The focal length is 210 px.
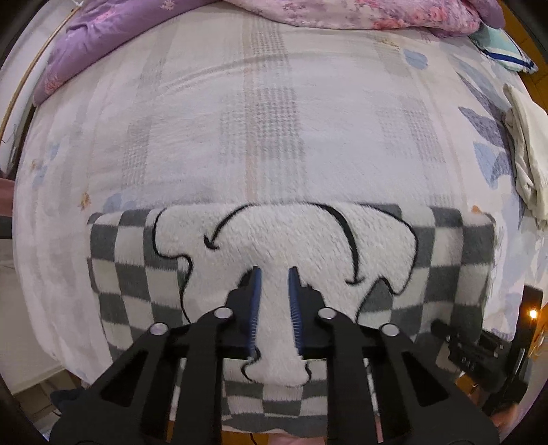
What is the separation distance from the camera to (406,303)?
0.190 metres

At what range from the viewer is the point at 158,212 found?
0.208 meters

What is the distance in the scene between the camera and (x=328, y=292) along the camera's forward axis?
0.185 m

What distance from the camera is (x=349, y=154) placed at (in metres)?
0.245

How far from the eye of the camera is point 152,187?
0.853 feet

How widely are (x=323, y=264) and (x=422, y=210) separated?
0.455ft

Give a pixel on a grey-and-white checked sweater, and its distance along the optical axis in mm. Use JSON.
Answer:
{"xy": [441, 253], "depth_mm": 189}

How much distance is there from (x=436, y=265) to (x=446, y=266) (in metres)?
0.020

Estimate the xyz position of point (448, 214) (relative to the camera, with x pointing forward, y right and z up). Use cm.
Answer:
(19.5, 21.6, 0.8)

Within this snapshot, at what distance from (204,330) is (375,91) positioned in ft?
1.131

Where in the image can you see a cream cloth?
(527, 154)

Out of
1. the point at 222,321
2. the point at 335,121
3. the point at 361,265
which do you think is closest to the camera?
the point at 222,321

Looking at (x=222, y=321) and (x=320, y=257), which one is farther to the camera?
(x=320, y=257)

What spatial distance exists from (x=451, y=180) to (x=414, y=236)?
13.7 cm

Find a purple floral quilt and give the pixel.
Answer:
(109, 30)

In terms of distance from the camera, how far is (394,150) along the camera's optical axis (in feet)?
0.778

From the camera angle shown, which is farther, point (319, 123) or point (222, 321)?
point (319, 123)

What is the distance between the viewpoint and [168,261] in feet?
0.649

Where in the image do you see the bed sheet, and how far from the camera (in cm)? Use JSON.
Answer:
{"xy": [267, 113], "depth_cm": 25.7}

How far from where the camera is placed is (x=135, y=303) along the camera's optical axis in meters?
0.205

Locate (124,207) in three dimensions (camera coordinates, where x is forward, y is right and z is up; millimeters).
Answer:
(257, -220, 20)
